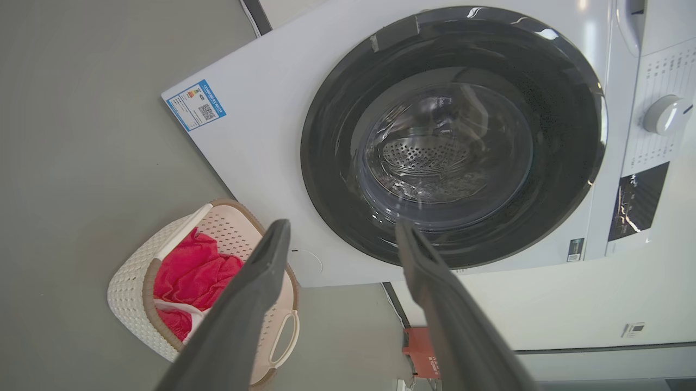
[request] What's the distance from my viewpoint to the surface at (x=612, y=41)?
[A] 29 centimeters
[B] 59 centimeters
[C] 14 centimeters
[D] 7 centimeters
[reply] [A] 29 centimeters
[request] What's the depth of the surface at (x=621, y=59) in this frame?
[A] 30 centimeters
[B] 43 centimeters
[C] 61 centimeters
[reply] [A] 30 centimeters
[request] How far do you reckon the surface at (x=621, y=59) is from the surface at (x=612, y=41)?
[A] 4 centimeters
[B] 3 centimeters
[reply] [B] 3 centimeters
[request] camera to the surface at (x=529, y=22) distance pls
[A] 58 centimeters
[B] 14 centimeters
[C] 28 centimeters
[reply] [C] 28 centimeters
